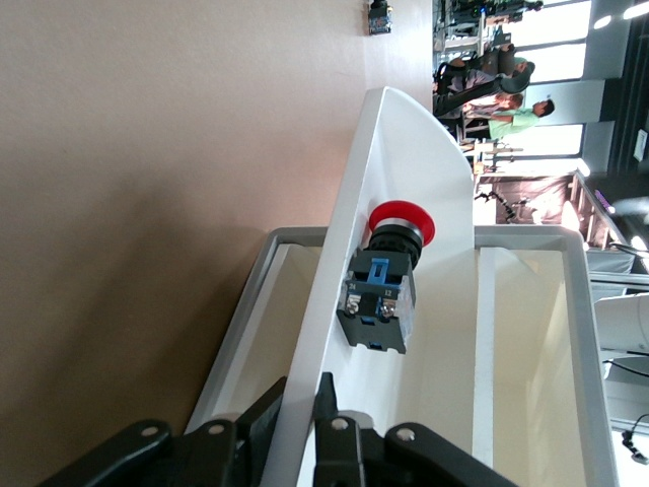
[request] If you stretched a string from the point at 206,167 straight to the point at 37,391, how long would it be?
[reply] Estimated: 0.192 m.
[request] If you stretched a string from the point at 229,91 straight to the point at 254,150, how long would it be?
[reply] Estimated: 0.060 m.
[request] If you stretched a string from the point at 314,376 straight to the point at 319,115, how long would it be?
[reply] Estimated: 0.446 m.
